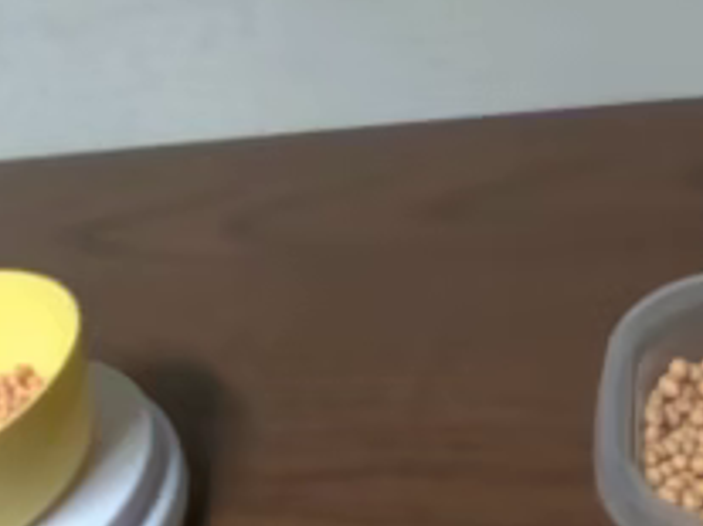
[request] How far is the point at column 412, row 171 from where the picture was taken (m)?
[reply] 0.602 metres
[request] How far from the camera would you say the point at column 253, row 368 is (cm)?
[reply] 48.0 centimetres
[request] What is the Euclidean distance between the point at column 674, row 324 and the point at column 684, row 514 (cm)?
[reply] 8.4 centimetres
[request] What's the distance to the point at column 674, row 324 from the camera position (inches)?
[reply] 12.8 inches
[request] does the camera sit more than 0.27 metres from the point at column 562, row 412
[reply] yep
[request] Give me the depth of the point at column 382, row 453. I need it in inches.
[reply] 16.3 inches
